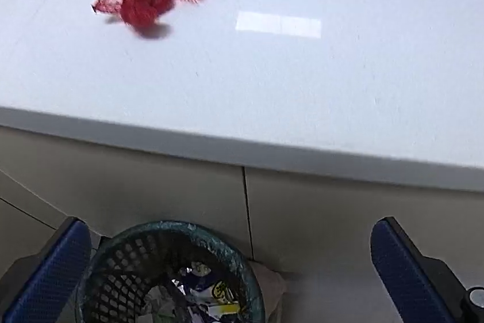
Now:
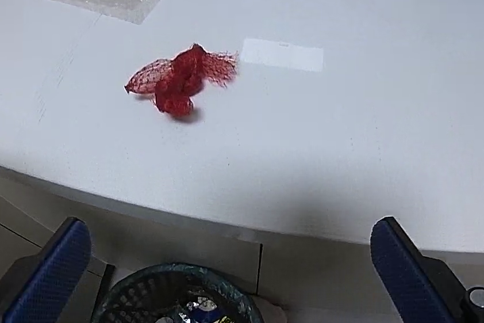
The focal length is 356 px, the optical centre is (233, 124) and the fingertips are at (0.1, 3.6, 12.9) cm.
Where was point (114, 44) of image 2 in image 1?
out of view
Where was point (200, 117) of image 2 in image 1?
[169, 33]
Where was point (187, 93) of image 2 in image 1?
[156, 10]
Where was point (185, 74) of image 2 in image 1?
out of view
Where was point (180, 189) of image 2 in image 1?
[144, 101]
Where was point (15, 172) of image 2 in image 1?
out of view
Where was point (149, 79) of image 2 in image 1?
out of view
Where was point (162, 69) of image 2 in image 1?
out of view
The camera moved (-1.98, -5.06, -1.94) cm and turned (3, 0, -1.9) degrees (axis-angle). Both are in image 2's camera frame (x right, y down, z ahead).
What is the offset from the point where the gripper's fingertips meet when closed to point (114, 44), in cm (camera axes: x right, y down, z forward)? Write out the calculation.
In image 1: out of view, so can't triangulate
Depth by eye ≈ 33.0 cm
Right of the camera ≈ -11.8 cm
Down from the camera ≈ -7.9 cm
From the fingertips = (right, down, depth) − fingertips = (-11.8, -7.9, 33.0) − (0.1, 3.6, 12.9) = (-11.9, -11.5, 20.1) cm
Between the fingers? no
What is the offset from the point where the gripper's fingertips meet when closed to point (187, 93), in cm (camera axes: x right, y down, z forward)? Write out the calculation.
In image 1: (156, 10)
Lens distortion: too large to triangulate
Depth by eye ≈ 27.9 cm
Right of the camera = (x − centre x) × depth ÷ focal length = (187 − 233) × 27.9 ÷ 356 = -3.6 cm
Down from the camera = (y − centre y) × depth ÷ focal length = (93 − 124) × 27.9 ÷ 356 = -2.4 cm
From the fingertips = (right, down, depth) − fingertips = (-3.6, -2.4, 27.9) − (0.1, 3.6, 12.9) = (-3.7, -6.0, 15.0) cm
Between the fingers? no
